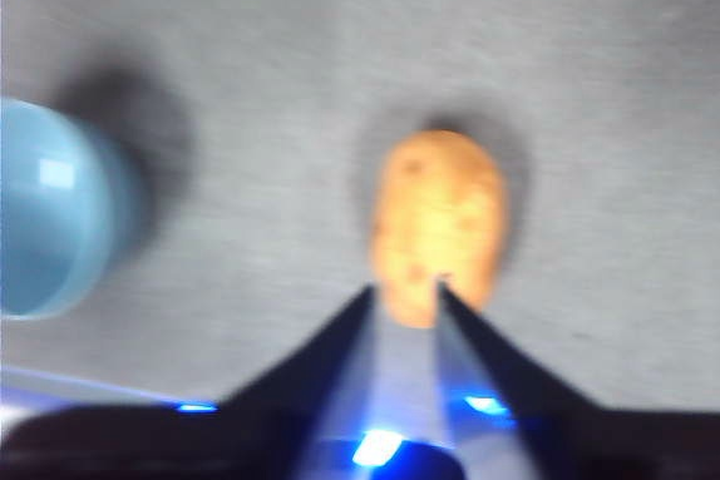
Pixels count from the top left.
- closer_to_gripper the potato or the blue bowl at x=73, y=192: The potato
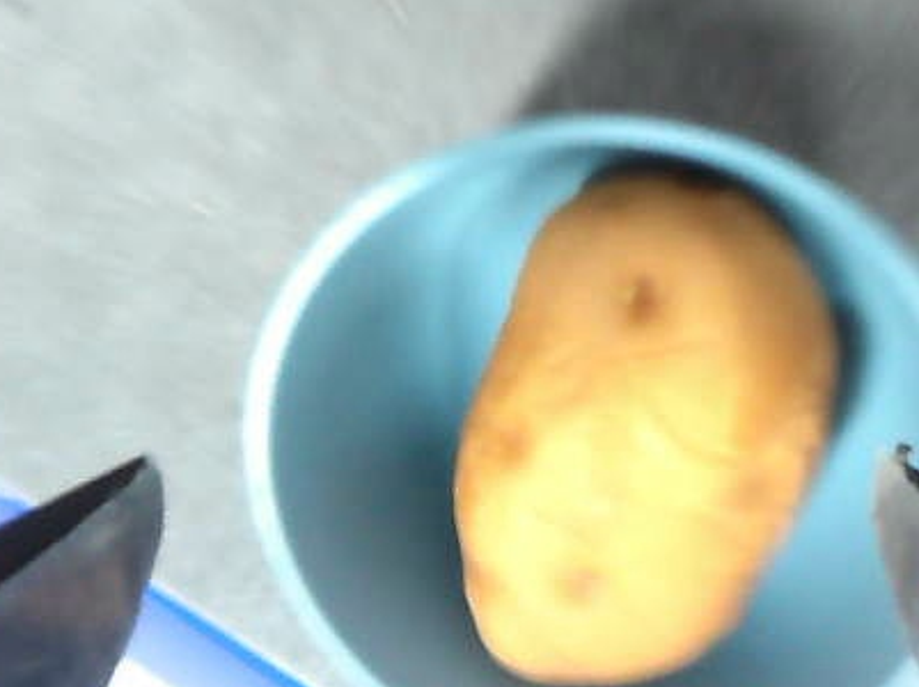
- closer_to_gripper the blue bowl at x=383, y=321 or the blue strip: The blue bowl
